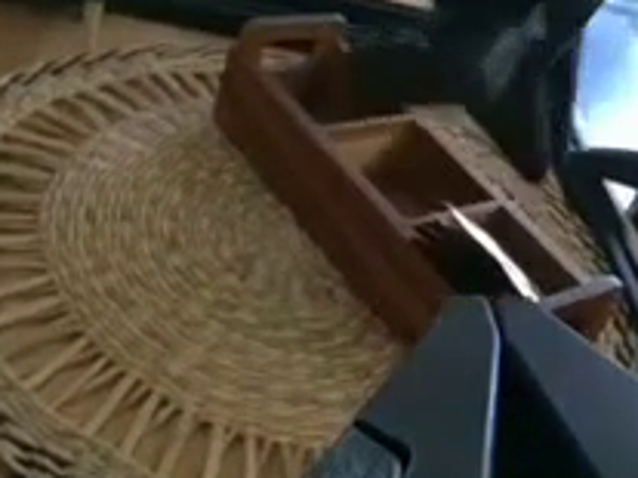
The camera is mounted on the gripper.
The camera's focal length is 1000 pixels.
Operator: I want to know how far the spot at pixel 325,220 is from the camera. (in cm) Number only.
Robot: 50.9
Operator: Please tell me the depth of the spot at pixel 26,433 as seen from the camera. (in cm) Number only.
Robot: 39.3
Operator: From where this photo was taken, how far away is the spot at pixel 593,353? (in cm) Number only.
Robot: 8.8
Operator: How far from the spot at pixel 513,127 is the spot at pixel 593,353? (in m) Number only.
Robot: 0.308
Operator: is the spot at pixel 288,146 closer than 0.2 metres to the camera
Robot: no
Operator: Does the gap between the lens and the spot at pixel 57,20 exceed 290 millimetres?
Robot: yes
